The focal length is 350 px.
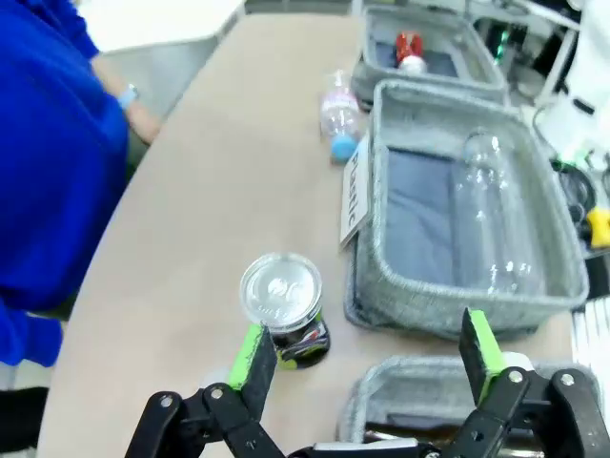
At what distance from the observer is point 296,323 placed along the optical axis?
213mm

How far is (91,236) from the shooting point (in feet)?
1.45

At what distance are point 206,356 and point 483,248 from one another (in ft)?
1.08

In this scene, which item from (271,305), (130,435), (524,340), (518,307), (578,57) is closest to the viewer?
(271,305)

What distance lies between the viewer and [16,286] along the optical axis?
1.120 ft

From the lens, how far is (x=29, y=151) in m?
0.30

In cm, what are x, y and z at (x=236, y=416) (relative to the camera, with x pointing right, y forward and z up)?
(-1.9, 8.5, -5.0)

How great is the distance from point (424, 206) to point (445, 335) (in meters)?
0.18

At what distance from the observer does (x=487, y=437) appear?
63 millimetres

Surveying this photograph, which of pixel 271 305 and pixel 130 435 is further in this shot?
pixel 130 435

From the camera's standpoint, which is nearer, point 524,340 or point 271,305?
point 271,305

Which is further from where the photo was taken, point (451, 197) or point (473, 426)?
point (451, 197)

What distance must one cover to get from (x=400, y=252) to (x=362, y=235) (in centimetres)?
7.6

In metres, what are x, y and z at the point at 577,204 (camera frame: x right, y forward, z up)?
(0.559, 0.555, 0.061)

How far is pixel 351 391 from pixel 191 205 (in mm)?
292

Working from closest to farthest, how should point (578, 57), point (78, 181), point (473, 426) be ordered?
point (473, 426)
point (78, 181)
point (578, 57)

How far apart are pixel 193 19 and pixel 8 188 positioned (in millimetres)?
721

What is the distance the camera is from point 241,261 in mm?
380

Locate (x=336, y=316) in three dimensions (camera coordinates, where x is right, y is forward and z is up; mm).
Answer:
(32, 344, -83)

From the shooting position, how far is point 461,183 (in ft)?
1.39

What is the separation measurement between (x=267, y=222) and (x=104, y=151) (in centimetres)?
26.8

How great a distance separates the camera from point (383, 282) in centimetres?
25.6

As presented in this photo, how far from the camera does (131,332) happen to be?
0.34 m
